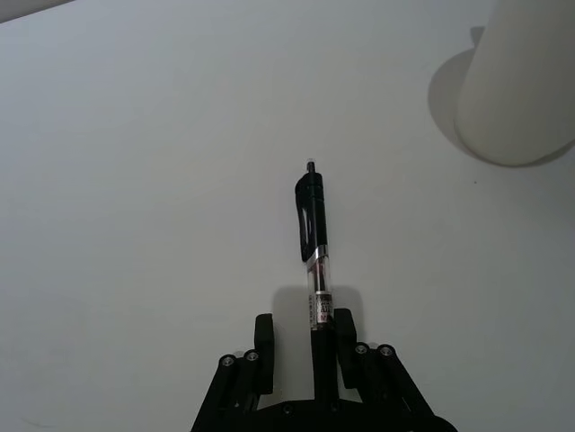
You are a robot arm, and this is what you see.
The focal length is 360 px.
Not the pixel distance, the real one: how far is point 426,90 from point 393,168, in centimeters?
5.7 cm.

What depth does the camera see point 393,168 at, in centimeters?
19.3 cm.

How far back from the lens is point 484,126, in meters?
0.188 m.

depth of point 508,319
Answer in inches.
6.6 in.

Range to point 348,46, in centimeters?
22.1 cm.

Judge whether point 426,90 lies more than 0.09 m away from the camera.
Yep.

